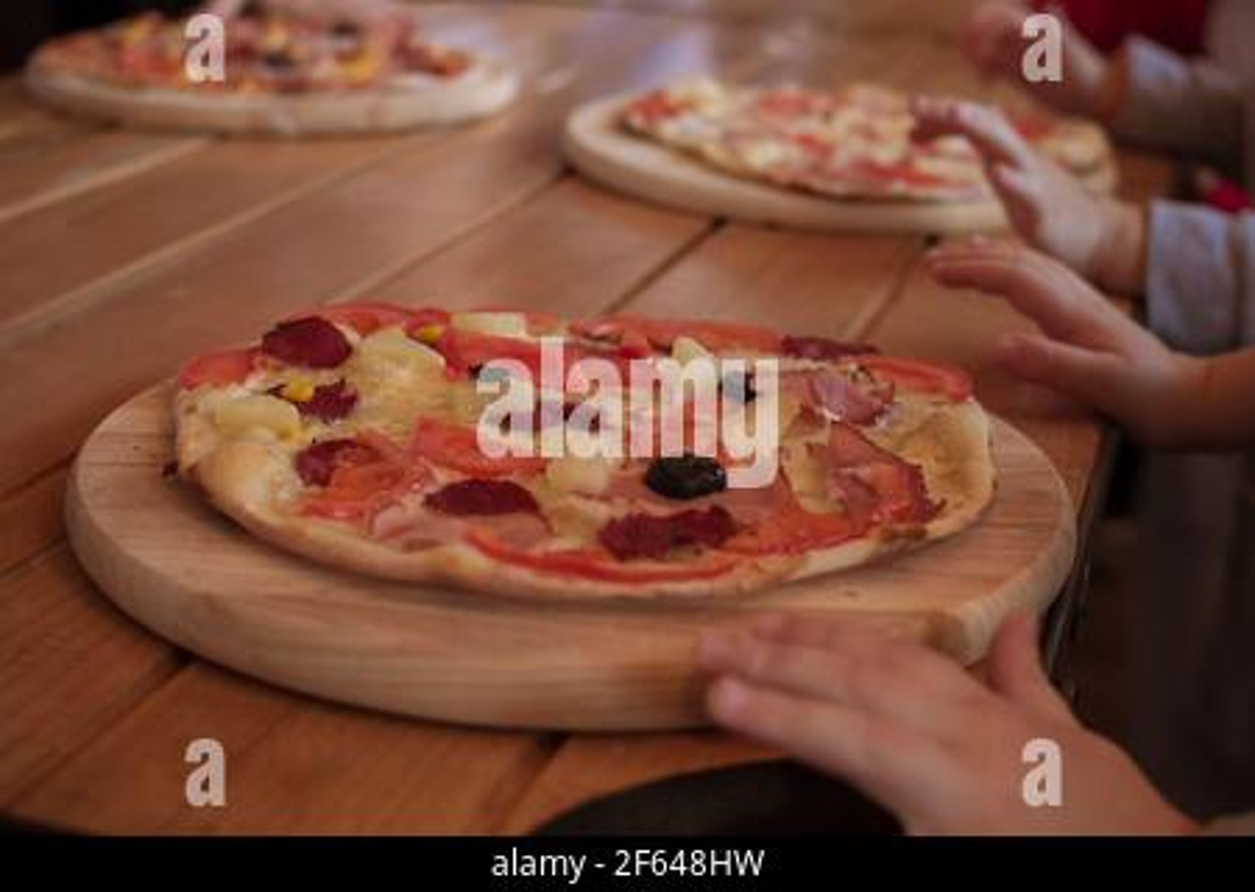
Operator: In the real world, how long is the partially visible pizza at column 581, row 450? Answer in centimeters. Roughly is fine. Format: JSON
Robot: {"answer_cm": 25}
Operator: If you measured the longest edge of the pineapple chunk at column 257, row 416 and of the sliced red tomato at column 603, row 564, which would be greater? Format: JSON
Robot: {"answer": "sliced red tomato"}
Operator: Find the real distance, not the image one, between the partially visible pizza at column 581, row 450 and the sliced red tomato at column 603, row 564. Answer in centimeters. Roughly is fine. Format: JSON
Robot: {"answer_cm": 8}
Operator: distance from camera to the pineapple chunk at column 257, row 416? Answer in centimeters. Roughly is fine. Format: JSON
Robot: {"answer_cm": 84}
